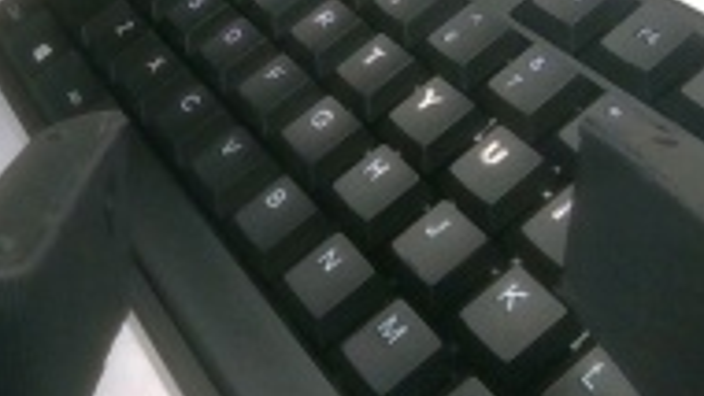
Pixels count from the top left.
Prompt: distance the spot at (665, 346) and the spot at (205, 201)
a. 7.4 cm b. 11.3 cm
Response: b.

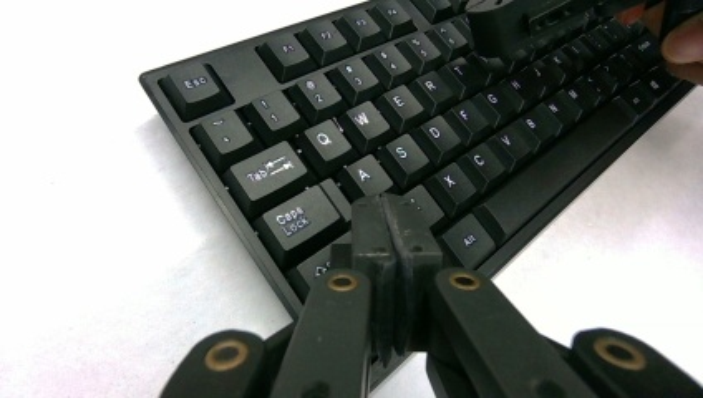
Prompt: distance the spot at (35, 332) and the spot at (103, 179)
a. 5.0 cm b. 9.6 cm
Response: a.

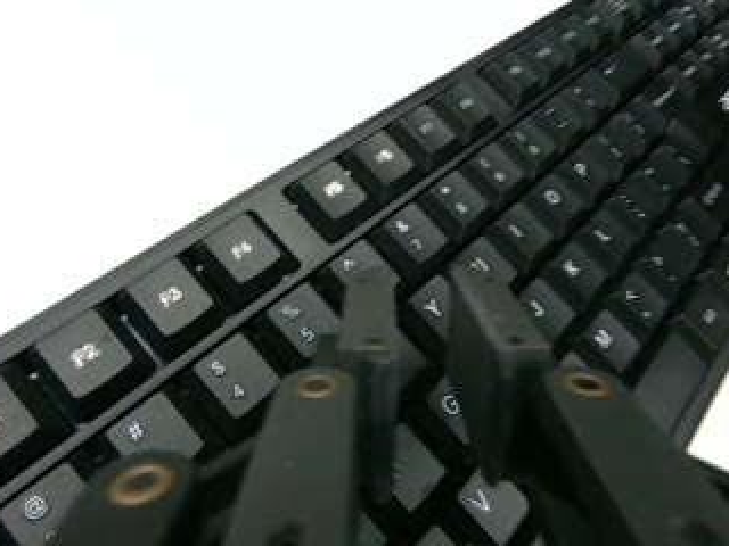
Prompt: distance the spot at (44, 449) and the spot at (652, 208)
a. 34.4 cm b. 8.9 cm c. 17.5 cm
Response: c.

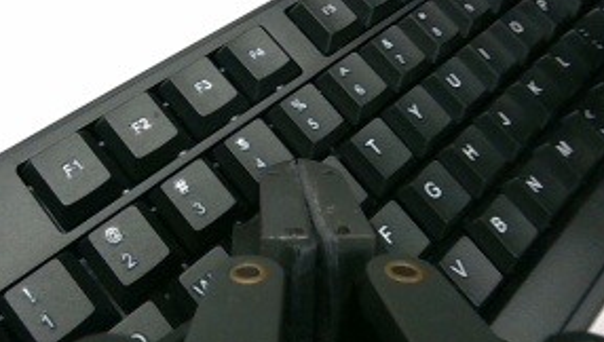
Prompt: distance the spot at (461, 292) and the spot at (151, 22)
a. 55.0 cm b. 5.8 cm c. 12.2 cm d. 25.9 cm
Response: c.

